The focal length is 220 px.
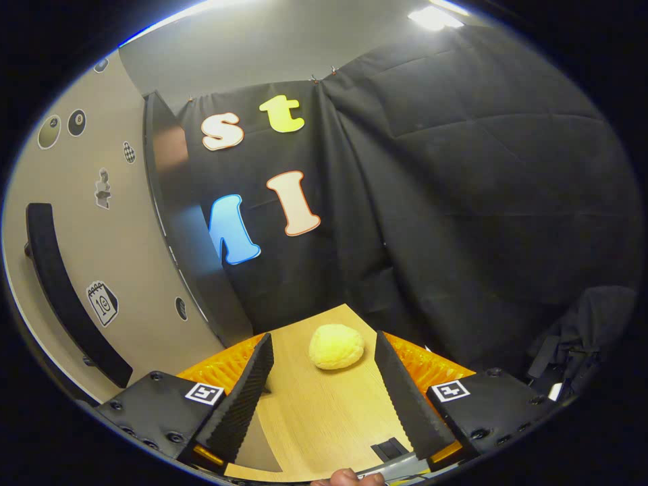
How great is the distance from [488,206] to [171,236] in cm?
83.7

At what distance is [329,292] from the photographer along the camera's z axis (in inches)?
37.69

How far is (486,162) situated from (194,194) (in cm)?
91.0

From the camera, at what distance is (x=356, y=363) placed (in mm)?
561

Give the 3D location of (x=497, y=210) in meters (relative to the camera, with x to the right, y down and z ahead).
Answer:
(0.552, -0.122, 0.516)

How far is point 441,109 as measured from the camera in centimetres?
53.9

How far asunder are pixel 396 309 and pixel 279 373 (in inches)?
24.00

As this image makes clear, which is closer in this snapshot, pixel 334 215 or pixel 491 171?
pixel 491 171

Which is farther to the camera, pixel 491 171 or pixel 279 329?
pixel 279 329

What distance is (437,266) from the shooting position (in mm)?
738

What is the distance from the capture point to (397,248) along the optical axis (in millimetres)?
847

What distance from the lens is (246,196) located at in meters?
0.818

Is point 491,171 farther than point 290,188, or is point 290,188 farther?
point 290,188

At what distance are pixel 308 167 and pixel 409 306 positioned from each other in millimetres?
849

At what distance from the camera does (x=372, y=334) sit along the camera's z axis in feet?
2.229

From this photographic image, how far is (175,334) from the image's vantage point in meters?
0.235

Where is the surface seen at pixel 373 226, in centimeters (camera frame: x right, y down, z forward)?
(21.5, -8.2, 91.5)
